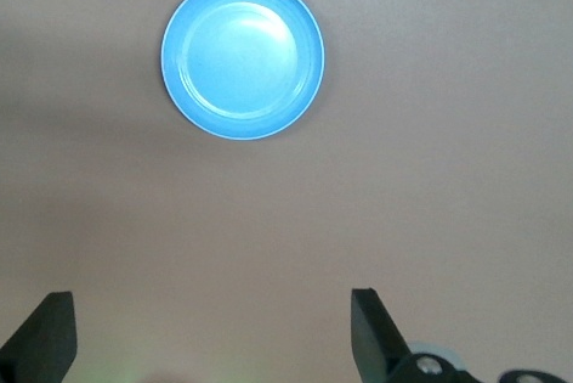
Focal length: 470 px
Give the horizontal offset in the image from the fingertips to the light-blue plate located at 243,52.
right: 1.4 cm
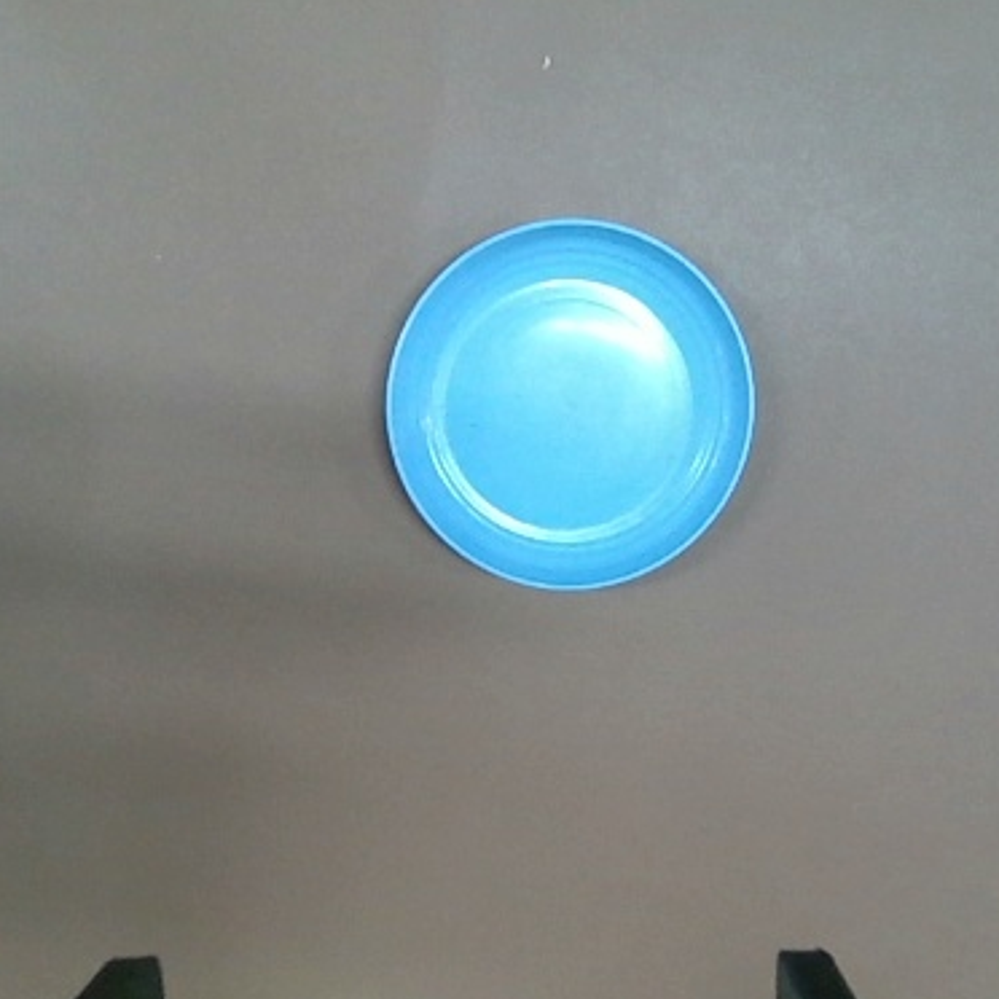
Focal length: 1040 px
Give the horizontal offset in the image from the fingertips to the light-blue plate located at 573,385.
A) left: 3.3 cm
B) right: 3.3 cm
B) right: 3.3 cm
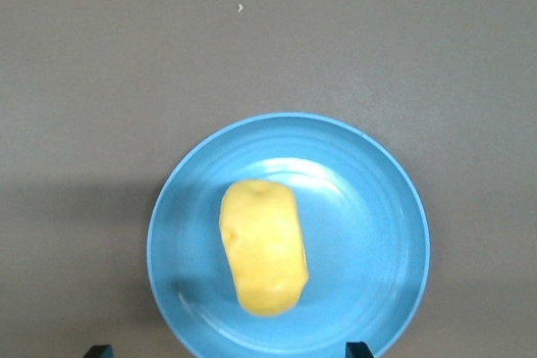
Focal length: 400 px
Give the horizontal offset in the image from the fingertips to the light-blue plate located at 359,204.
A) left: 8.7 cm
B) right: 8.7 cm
B) right: 8.7 cm
